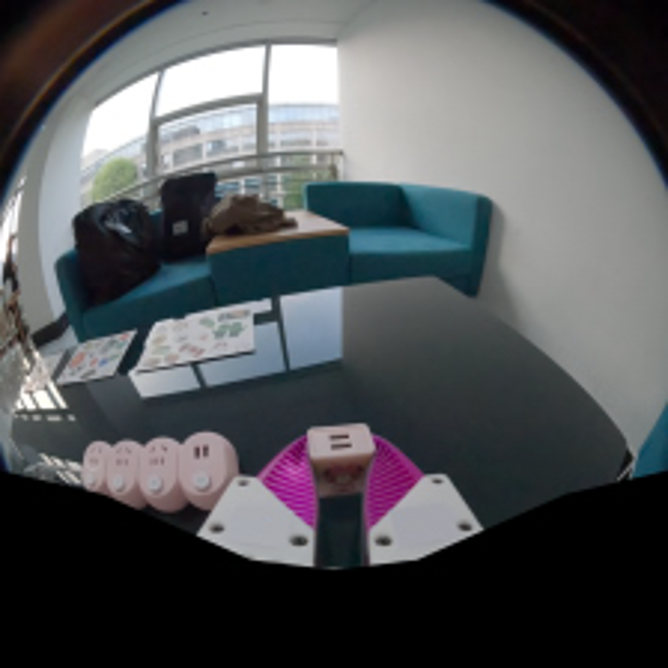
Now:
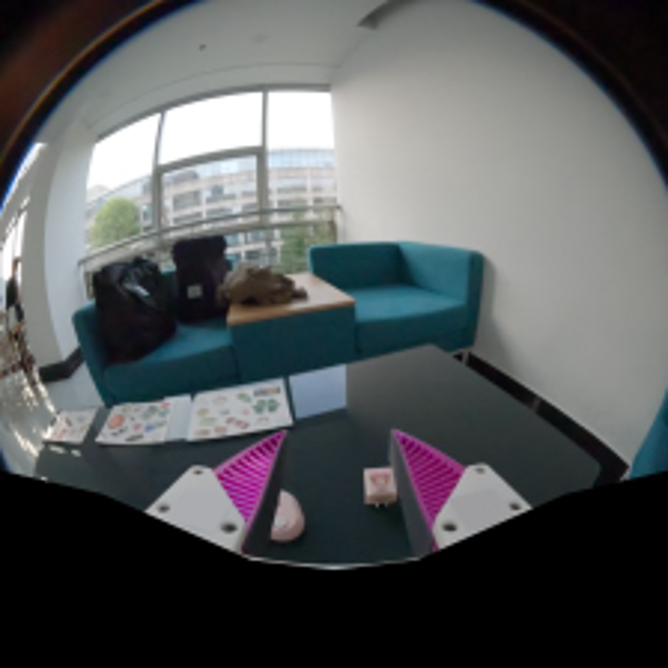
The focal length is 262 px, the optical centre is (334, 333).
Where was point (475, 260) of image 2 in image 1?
[483, 205]
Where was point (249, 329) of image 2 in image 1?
[228, 257]
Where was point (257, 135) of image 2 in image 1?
[258, 84]
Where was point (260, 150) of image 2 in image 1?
[261, 98]
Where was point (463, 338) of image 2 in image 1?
[467, 285]
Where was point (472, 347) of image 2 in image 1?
[476, 296]
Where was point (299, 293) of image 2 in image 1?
[289, 223]
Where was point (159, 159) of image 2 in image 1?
[156, 112]
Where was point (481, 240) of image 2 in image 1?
[490, 185]
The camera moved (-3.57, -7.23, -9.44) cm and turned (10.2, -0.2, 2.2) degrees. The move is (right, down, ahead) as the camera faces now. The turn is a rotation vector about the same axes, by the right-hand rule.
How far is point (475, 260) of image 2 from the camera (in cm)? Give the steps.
Match in image 1: (483, 205)
Lens distortion: too large to triangulate
Depth by eye ≈ 106.8 cm
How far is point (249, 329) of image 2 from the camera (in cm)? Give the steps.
Match in image 1: (228, 257)
Lens distortion: too large to triangulate
Depth by eye ≈ 84.2 cm
